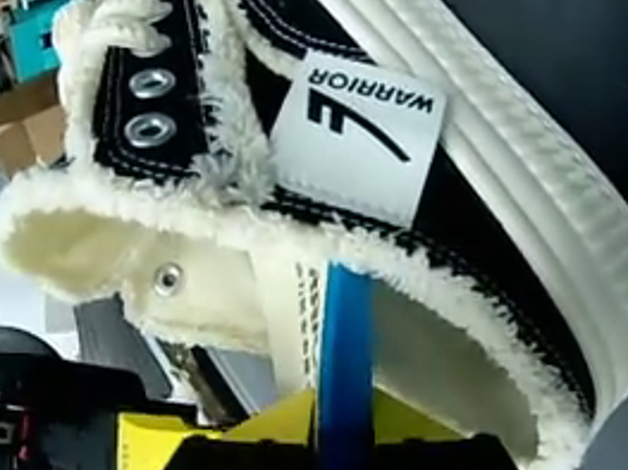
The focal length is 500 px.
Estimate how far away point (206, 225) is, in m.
0.09
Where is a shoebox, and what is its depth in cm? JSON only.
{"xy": [25, 115], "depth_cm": 165.7}
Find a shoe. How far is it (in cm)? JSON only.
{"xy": [263, 67], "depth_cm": 12.0}
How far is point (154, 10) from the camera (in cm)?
13.3
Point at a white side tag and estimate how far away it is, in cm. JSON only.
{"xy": [359, 127], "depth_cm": 10.5}
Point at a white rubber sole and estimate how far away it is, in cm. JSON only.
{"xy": [540, 184], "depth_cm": 10.1}
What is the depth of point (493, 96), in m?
0.11
